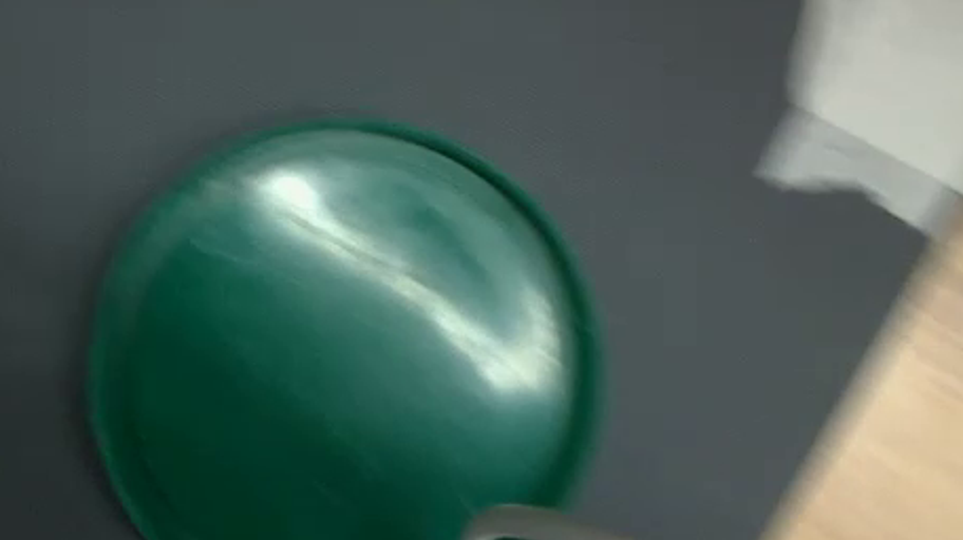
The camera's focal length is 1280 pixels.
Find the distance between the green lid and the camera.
22.3 centimeters
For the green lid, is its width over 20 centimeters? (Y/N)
N
